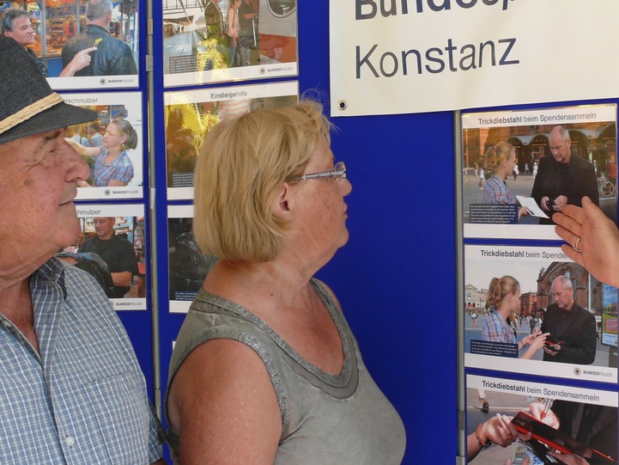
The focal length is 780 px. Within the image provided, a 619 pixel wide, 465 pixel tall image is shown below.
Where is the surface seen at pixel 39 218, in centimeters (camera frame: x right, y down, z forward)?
(-53, -3, 154)

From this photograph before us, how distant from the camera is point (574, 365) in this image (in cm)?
200

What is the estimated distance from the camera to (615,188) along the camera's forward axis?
1.90 m

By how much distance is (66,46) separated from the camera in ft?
8.54

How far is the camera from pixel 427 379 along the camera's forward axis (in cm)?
224

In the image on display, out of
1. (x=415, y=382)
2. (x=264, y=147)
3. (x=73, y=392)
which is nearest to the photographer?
(x=73, y=392)

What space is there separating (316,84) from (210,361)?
969 millimetres

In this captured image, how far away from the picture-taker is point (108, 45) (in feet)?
8.47

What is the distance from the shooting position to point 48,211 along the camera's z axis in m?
1.55

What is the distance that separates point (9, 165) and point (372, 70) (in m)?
1.08

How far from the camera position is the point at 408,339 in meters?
2.26

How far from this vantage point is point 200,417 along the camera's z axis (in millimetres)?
1688

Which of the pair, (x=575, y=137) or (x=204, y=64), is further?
(x=204, y=64)

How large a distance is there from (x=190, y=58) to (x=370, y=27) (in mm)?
630

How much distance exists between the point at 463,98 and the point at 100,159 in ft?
4.09

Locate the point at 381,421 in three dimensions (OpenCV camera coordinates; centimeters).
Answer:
(18, 47, 195)

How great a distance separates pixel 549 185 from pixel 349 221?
60 centimetres

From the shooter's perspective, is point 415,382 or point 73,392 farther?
point 415,382

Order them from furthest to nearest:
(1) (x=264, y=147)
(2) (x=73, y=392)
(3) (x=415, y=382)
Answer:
(3) (x=415, y=382) > (1) (x=264, y=147) > (2) (x=73, y=392)

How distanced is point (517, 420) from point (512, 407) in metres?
0.04

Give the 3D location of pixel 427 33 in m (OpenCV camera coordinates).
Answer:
(0.32, -0.54, 2.11)

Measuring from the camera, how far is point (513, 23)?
6.52ft
